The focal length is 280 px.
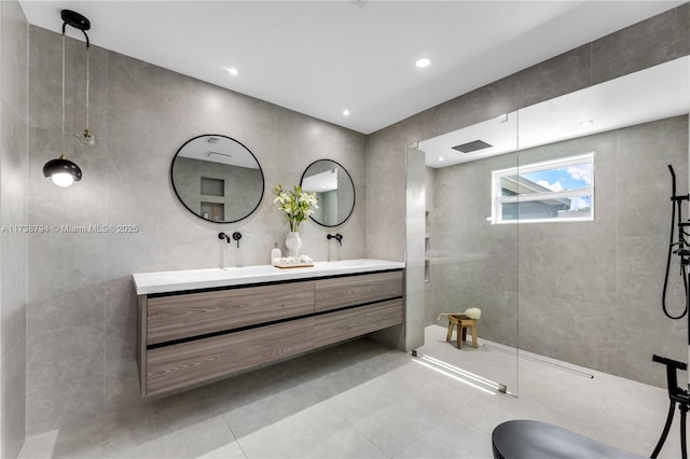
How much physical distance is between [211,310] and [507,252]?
2.34 m

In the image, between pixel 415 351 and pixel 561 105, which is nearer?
pixel 561 105

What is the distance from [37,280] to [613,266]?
14.4ft

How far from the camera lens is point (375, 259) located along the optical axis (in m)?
3.45

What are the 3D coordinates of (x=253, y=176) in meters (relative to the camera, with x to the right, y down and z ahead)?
(-0.86, -0.50, 2.64)

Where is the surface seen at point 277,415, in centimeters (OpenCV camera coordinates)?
(-47, 130, 195)

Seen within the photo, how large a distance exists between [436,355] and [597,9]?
9.38 feet

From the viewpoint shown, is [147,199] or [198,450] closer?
[198,450]

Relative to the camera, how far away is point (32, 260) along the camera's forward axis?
1.73 metres

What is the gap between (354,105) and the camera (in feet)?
9.40

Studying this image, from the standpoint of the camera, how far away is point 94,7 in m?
1.64

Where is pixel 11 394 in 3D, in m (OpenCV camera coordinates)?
(-1.78, 0.88, 1.49)

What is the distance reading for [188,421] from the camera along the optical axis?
6.16 ft

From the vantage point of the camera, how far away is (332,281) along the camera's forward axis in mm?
2432

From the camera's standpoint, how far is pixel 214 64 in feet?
7.07

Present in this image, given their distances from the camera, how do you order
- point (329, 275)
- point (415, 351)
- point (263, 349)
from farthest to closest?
point (415, 351)
point (329, 275)
point (263, 349)

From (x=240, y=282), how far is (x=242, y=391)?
1016 millimetres

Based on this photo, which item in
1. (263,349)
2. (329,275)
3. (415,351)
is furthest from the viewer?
(415,351)

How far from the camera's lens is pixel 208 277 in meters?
1.93

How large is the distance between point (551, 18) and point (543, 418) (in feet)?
8.51

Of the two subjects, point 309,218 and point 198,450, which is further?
point 309,218

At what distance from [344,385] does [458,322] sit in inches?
48.0

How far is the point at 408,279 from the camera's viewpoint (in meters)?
3.04
